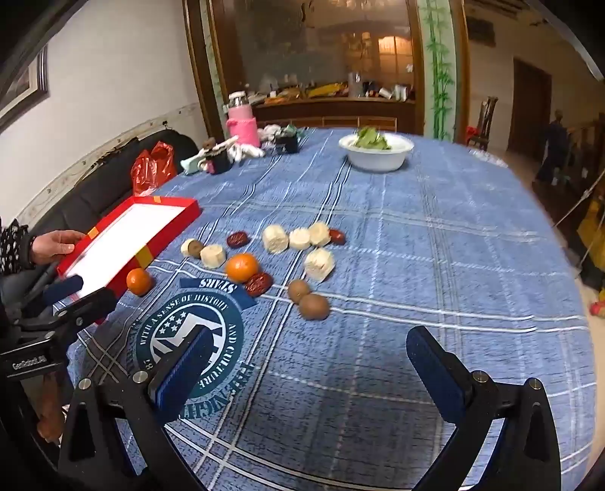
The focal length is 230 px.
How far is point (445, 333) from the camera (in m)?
0.181
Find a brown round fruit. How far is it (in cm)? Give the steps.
Position in the image: (314, 307)
Edges: (298, 306), (329, 306)
Size in pixels = 329 - 298 = 31 px
Real size ≈ 2.8 cm
Distance = focal length × real size / size in pixels = 230 × 2.8 / 31 = 20.8 cm
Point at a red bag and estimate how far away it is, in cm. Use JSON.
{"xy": [152, 169], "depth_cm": 85.6}
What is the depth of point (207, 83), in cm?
129.5
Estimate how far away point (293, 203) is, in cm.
38.6
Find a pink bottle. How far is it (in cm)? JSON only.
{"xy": [240, 123], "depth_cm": 56.1}
